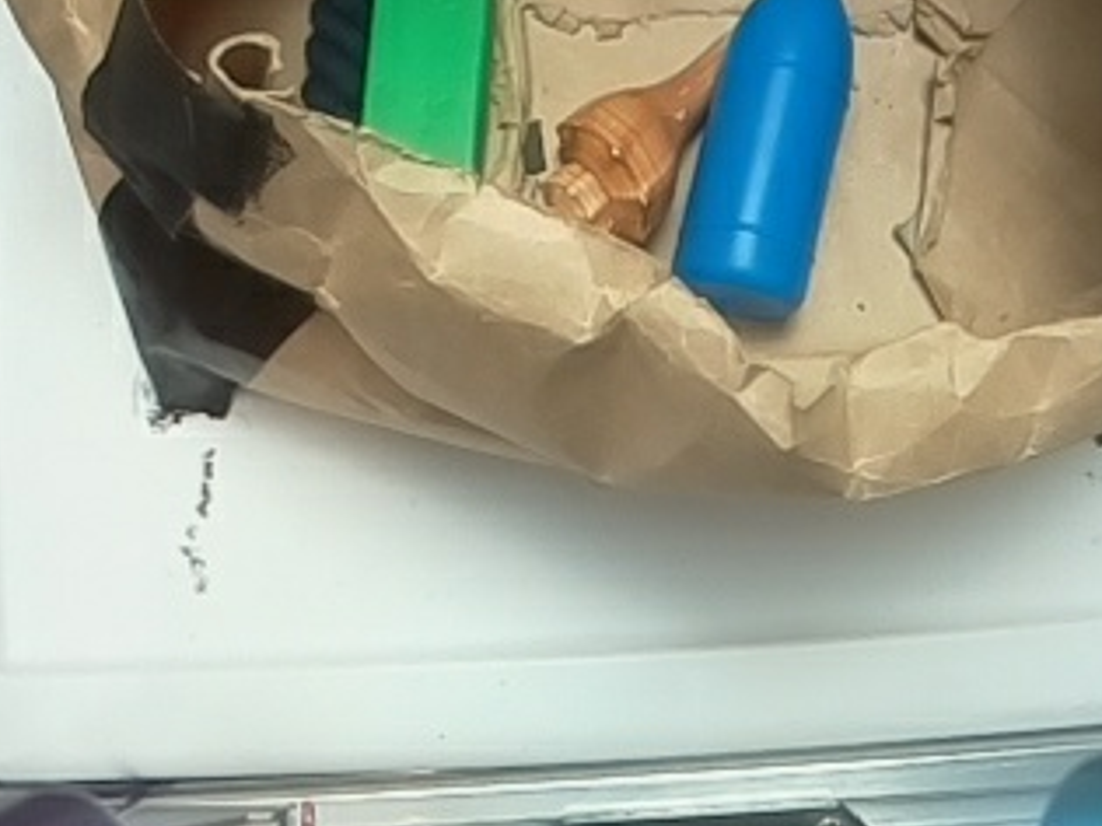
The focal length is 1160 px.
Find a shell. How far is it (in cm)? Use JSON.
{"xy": [638, 152], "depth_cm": 27.5}
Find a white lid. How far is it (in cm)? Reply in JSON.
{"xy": [652, 575], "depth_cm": 29.4}
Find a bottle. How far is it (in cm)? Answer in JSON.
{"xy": [771, 120], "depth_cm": 27.1}
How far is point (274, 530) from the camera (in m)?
0.296
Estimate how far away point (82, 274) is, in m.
0.301
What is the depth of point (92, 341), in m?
0.300
